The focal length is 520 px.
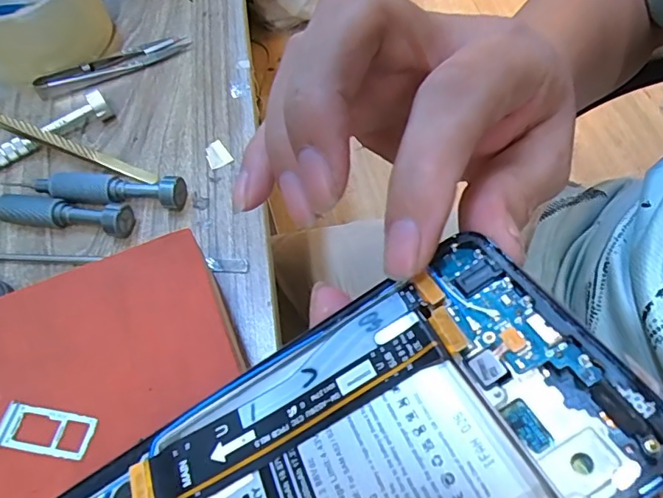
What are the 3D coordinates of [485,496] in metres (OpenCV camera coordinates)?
(0.029, 0.047, 0.098)

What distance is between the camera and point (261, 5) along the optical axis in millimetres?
1499

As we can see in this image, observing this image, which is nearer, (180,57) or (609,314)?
(609,314)

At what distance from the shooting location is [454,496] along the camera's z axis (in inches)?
3.97

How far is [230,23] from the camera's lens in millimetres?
374

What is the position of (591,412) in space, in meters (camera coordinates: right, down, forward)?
(0.052, 0.033, 0.105)

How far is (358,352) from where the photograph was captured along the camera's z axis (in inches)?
5.14

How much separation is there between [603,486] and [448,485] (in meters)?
0.028

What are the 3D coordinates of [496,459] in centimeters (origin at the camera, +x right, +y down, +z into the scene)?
(3.3, 4.1, 10.2)

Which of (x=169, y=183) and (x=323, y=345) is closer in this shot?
(x=323, y=345)

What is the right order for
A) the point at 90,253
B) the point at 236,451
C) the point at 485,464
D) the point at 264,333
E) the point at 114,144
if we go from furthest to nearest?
1. the point at 114,144
2. the point at 90,253
3. the point at 264,333
4. the point at 236,451
5. the point at 485,464

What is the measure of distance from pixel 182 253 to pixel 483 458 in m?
0.160

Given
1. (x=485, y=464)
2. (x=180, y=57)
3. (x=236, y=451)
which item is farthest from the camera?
(x=180, y=57)

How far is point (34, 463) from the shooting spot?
0.181 m

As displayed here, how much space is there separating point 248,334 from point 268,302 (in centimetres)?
1.8

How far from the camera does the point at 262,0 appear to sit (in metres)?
1.490

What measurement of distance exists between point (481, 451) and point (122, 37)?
0.384 m

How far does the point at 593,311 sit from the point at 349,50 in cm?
25.0

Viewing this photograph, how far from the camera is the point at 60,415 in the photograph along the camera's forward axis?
189 millimetres

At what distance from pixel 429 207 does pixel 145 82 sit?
0.932ft

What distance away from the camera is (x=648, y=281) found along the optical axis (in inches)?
10.96

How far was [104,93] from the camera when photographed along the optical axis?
34.6cm

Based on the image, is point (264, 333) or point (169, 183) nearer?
point (264, 333)
